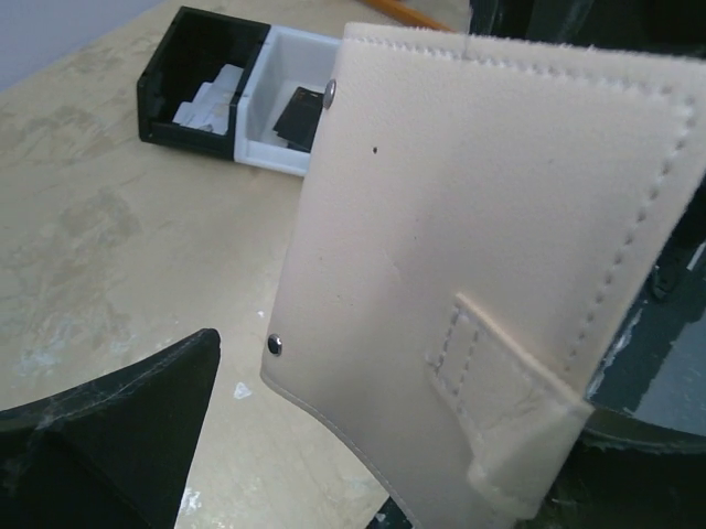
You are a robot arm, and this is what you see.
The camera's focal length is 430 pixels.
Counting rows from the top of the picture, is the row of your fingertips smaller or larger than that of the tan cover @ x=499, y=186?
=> The row number is larger for the fingertips.
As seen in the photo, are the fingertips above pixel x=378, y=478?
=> Yes.
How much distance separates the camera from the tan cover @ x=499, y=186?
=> I'd say 3 inches.
